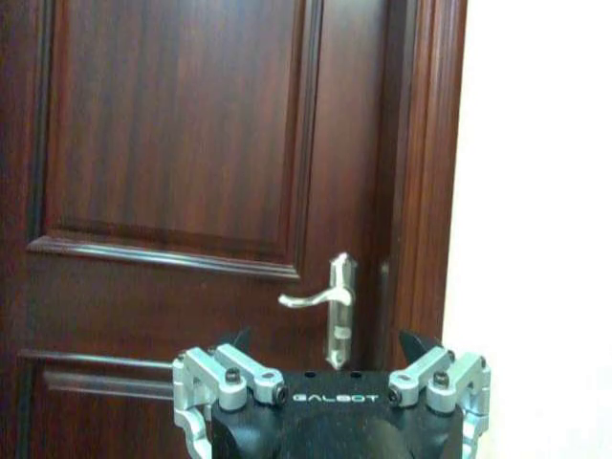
Along the viewing direction, how far away is the spot at pixel (353, 50)?
a. 32 inches b. 20 inches
=> b.
How long would a straight line from the spot at pixel (280, 66) to the spot at pixel (395, 131) be?
a. 36 inches b. 17 inches c. 8 inches
=> c.
What is the depth value of the spot at pixel (395, 131)?
a. 35 inches b. 18 inches c. 133 inches d. 68 inches
=> b.
Quick one: depth of the spot at pixel (243, 71)?
a. 20 inches b. 37 inches
=> a.
